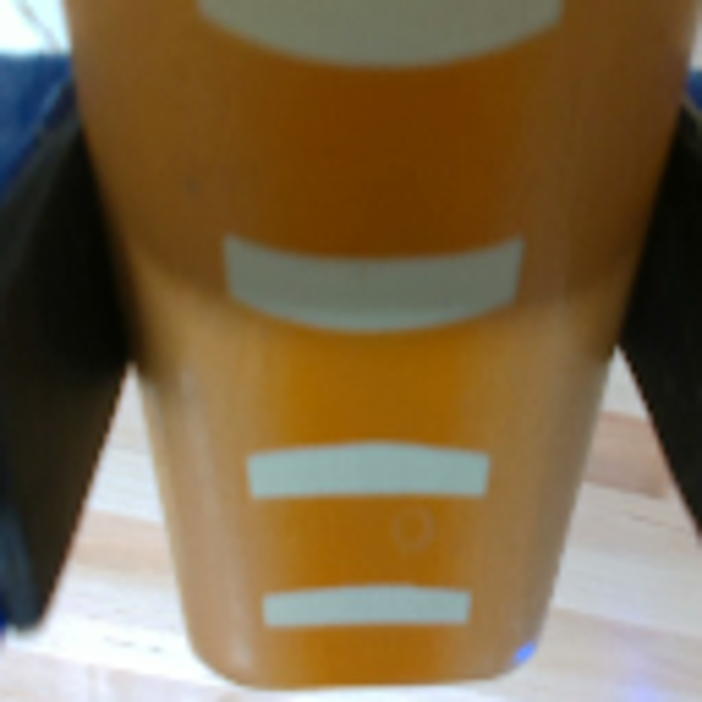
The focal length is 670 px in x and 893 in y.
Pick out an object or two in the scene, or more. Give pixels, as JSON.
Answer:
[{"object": "toast", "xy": [370, 167]}]

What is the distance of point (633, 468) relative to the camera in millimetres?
333

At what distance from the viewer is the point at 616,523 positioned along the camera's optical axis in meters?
0.351

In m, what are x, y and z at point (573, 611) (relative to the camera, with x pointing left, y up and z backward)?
(-0.124, -0.110, -0.382)

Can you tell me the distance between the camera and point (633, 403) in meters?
0.316

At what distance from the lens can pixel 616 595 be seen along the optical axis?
1.228 ft

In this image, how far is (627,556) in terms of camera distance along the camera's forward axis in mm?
361

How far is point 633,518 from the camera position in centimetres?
34.8

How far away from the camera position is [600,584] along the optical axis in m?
0.371

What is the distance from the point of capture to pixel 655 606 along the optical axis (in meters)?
0.377
